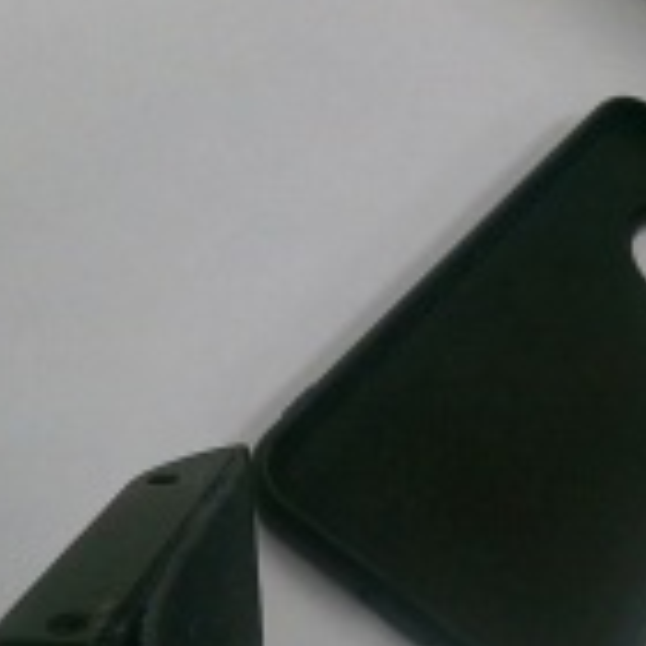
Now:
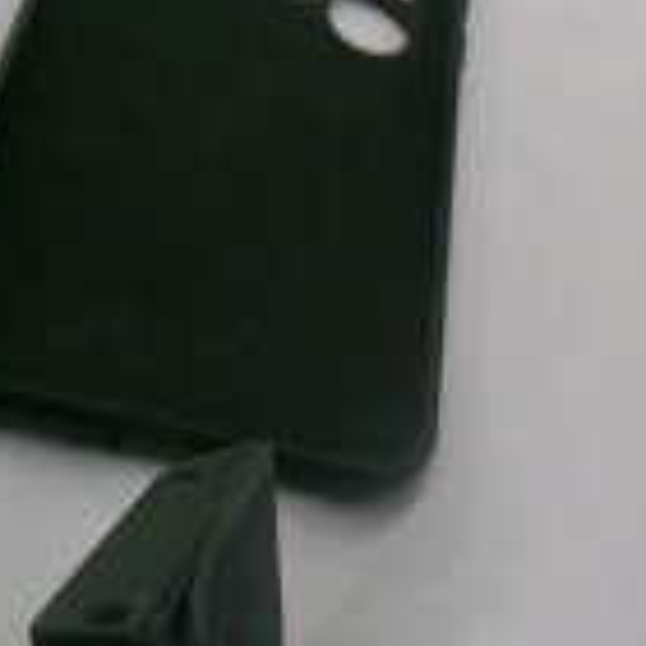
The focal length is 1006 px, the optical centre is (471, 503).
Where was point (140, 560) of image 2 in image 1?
on the gripper
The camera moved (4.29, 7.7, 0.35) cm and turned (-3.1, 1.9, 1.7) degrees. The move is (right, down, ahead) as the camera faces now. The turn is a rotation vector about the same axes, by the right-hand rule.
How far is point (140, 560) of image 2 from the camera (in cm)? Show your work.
Same point in image 1: it moves with the camera, so can't triangulate
Depth ~ 7.7 cm
